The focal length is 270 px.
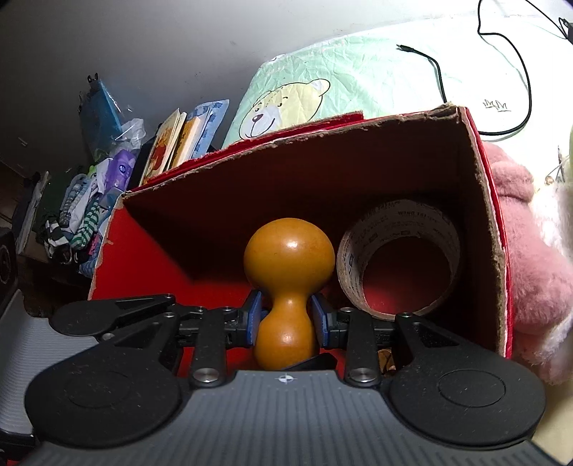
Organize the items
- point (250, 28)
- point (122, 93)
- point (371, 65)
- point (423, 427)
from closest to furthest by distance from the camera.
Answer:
point (423, 427) < point (371, 65) < point (250, 28) < point (122, 93)

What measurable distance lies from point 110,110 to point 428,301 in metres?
0.822

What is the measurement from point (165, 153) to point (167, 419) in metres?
0.513

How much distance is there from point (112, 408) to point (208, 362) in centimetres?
2.9

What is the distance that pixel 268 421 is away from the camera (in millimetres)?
43

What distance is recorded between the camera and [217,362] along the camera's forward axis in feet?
0.201

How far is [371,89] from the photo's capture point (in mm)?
308

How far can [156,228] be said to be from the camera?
270 mm

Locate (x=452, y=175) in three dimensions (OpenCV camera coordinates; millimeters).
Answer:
(96, -33, 132)

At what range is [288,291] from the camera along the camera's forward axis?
0.132 meters

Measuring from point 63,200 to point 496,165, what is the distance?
0.832 meters

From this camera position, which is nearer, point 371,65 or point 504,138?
point 504,138

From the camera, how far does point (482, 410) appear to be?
0.036 meters

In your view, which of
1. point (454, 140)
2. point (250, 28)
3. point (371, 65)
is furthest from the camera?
point (250, 28)

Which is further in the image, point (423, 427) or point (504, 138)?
point (504, 138)

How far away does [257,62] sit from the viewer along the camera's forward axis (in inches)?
19.81

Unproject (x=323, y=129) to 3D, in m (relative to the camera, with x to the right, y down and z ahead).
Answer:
(0.018, -0.053, 0.130)

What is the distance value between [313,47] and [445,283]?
18.74 inches

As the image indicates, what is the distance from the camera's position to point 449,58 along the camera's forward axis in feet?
0.869

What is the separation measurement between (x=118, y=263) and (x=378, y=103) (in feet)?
1.140

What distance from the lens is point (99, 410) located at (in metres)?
0.035

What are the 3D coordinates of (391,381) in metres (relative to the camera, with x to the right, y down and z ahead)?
(0.025, 0.036, 0.053)

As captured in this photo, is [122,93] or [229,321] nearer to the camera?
[229,321]
